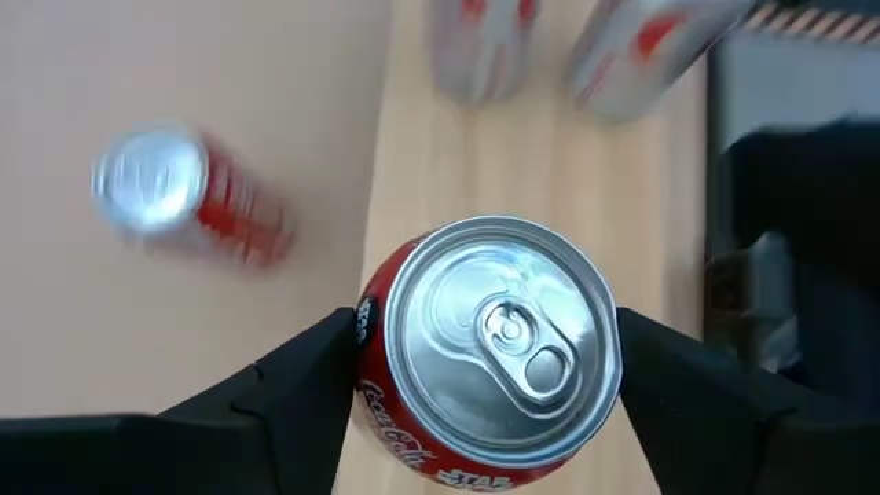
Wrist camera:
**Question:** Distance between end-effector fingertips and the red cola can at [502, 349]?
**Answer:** 16 mm.

